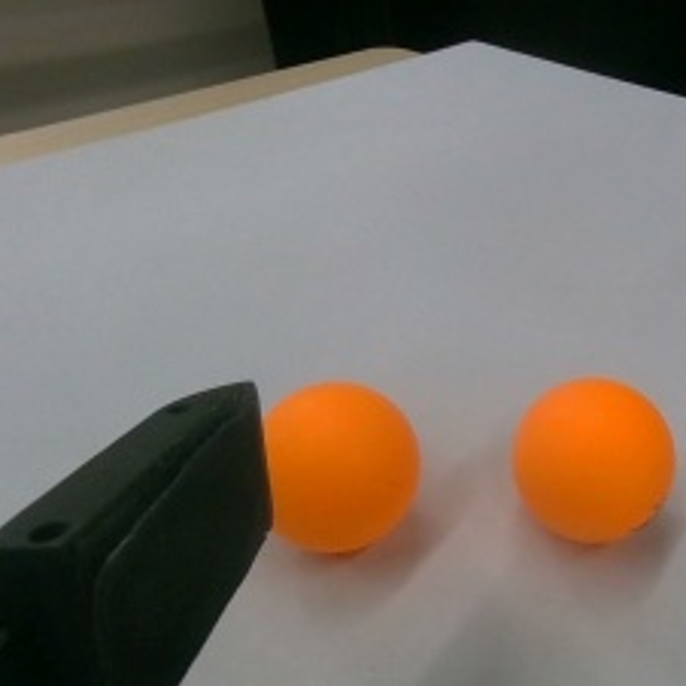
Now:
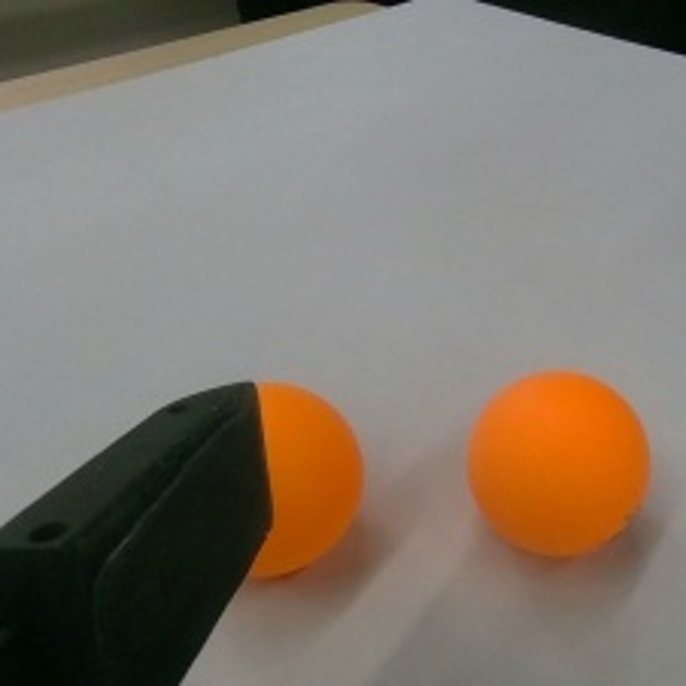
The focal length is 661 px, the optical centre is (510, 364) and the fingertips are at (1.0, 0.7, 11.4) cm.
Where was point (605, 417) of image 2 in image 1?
[635, 419]
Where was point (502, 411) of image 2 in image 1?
[543, 412]
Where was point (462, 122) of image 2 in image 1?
[494, 160]
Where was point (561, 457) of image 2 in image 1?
[598, 449]
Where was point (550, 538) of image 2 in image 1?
[585, 526]
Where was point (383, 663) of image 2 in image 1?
[437, 631]
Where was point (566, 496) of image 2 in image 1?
[601, 483]
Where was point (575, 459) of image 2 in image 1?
[610, 452]
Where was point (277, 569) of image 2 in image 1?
[339, 548]
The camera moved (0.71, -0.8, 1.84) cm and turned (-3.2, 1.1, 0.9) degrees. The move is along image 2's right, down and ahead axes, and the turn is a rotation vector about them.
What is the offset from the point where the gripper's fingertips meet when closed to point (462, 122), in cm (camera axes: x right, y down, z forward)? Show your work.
Match in image 1: (494, 160)
Lens distortion: small, but the parallax is too slight for a reliable depth
Depth by eye ≈ 32.4 cm
Right of the camera = (x - centre x) * depth / focal length = (462 - 510) * 32.4 / 661 = -2.4 cm
Down from the camera = (y - centre y) * depth / focal length = (122 - 364) * 32.4 / 661 = -11.9 cm
From the fingertips = (right, down, depth) - fingertips = (-2.4, -11.9, 32.4) - (1.0, 0.7, 11.4) = (-3.4, -12.6, 21.0) cm
Would the fingertips close on that exact spot? no
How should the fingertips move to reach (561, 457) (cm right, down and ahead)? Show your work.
Match in image 1: (598, 449)
Lens distortion: small
With the camera's turn undone = (598, 449) rotated by (3.2, -1.1, -0.9) degrees = (586, 410)
Shift in y = 410 - 457 = -47 px
Pixels from centre = 410 - 364 = 46 px
Depth = (focal length * move down - pixels from centre * move ahead) / shift = (661 * (-0.8) - 46 * 1.84) / (-47) = (-528.8 - 84.64) / (-47) = -613.44 / (-47) = 13.1 cm
Right of the camera = (x - centre x) * depth / focal length = (561 - 510) * 13.1 / 661 = 1.0 cm
Down from the camera = (y - centre y) * depth / focal length = (457 - 364) * 13.1 / 661 = 1.8 cm
From the fingertips = (right, down, depth) - fingertips = (1.0, 1.8, 13.1) - (1.0, 0.7, 11.4) = (0.0, 1.1, 1.7) cm
Would the fingertips close on that exact spot? maybe
